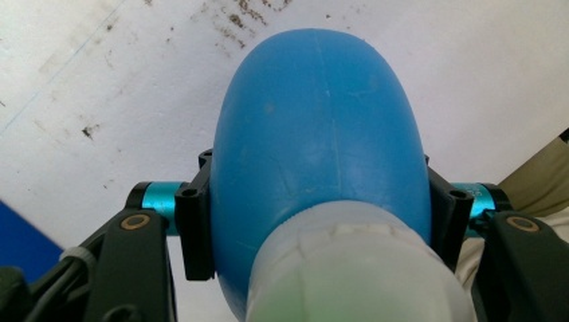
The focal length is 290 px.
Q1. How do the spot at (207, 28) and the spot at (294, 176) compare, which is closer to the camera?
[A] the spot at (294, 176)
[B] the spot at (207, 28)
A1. [A] the spot at (294, 176)

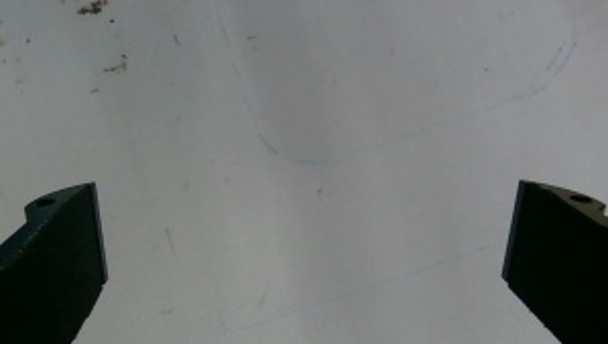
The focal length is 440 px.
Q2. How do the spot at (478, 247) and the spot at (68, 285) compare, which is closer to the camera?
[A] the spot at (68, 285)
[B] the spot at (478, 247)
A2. [A] the spot at (68, 285)

